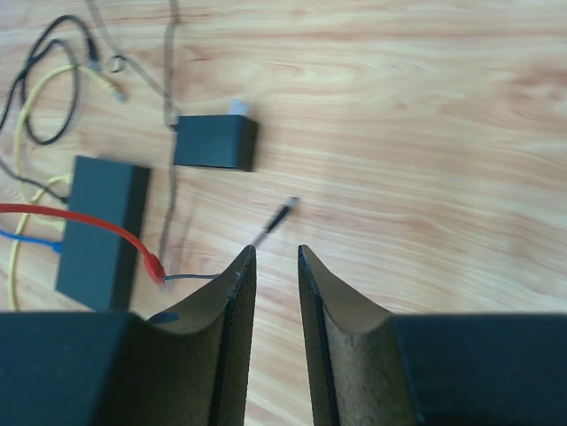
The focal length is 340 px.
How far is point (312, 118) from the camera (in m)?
0.276
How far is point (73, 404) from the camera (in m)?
0.029
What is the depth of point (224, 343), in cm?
7.3
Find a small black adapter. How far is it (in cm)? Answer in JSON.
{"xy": [211, 141], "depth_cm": 28.3}
